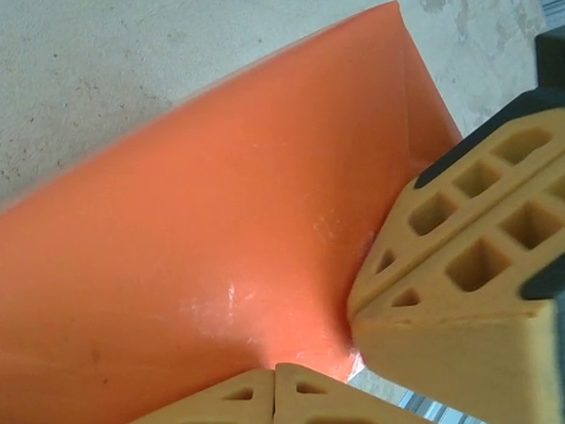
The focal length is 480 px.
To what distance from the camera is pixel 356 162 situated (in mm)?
114

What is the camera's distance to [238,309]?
91mm

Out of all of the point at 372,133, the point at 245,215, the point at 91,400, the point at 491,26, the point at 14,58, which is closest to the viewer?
the point at 91,400

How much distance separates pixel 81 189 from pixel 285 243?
0.135ft

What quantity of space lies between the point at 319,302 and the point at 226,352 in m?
0.024

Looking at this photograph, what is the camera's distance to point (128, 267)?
7.9 cm

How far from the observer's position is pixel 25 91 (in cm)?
20.7

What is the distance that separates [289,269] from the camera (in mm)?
99

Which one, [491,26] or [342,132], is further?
[491,26]

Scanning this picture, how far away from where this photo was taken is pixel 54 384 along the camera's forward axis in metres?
0.071

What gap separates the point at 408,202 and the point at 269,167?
0.118 feet

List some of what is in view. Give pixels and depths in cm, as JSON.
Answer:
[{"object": "paper", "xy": [188, 253], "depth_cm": 8.6}]

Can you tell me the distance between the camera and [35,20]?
0.689 feet

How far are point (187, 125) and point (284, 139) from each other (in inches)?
0.84

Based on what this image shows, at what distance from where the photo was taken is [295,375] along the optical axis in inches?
3.36

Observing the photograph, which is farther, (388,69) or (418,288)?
(388,69)

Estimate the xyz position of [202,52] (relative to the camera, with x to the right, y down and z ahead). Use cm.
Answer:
(-4.5, -8.9, 26.4)

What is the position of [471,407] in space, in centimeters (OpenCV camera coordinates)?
(3.7, 3.8, 9.4)
